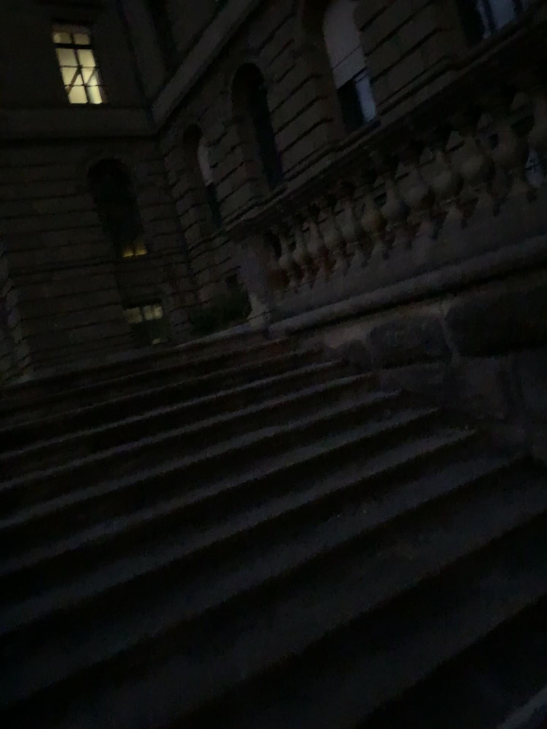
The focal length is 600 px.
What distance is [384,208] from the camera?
4629 mm

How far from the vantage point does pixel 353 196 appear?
4973 mm

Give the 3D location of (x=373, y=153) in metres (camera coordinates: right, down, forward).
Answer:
(0.75, -1.51, 4.49)

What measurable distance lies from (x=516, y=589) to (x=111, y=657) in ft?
5.62

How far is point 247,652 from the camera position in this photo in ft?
7.74

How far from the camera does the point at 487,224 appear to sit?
12.5 feet

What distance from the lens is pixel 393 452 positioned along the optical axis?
12.3ft

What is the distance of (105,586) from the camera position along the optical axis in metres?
2.71

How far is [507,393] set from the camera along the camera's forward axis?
375 cm

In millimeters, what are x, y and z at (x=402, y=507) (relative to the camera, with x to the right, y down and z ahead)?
(707, 820, 3293)

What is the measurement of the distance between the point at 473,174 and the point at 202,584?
2.95 m

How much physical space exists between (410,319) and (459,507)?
58.5 inches

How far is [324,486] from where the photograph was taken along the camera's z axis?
3.39 m

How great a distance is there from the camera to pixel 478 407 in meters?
3.92

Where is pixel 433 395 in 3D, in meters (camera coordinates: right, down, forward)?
(1.12, 0.27, 4.21)
